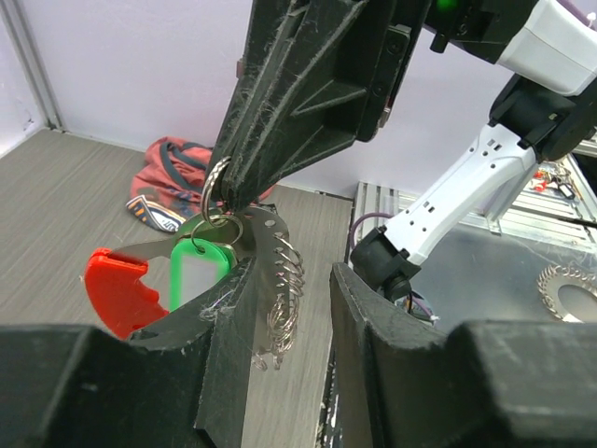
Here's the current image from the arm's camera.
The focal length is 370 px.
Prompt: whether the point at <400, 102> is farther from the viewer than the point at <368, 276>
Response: Yep

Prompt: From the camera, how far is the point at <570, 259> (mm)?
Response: 731 mm

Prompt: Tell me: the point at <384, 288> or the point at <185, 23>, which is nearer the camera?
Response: The point at <384, 288>

